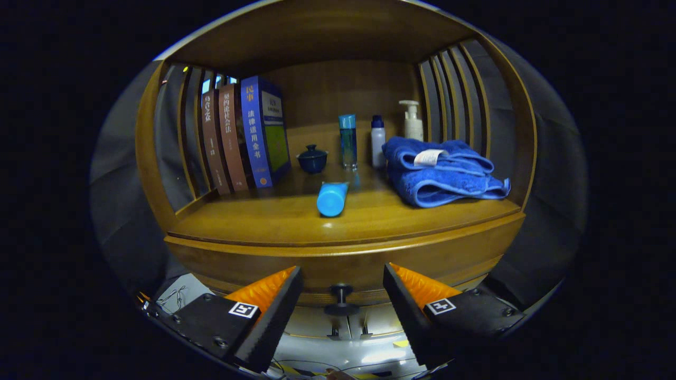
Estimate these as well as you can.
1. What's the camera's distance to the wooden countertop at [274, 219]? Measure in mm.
199 millimeters
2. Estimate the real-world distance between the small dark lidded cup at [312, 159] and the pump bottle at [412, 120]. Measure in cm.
24.4 centimeters
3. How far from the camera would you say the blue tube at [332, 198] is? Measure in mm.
184 millimeters
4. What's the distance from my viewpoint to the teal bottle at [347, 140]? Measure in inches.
13.9 inches
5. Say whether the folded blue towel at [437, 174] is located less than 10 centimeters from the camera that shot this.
nope
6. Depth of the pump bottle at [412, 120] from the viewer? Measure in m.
0.332 meters
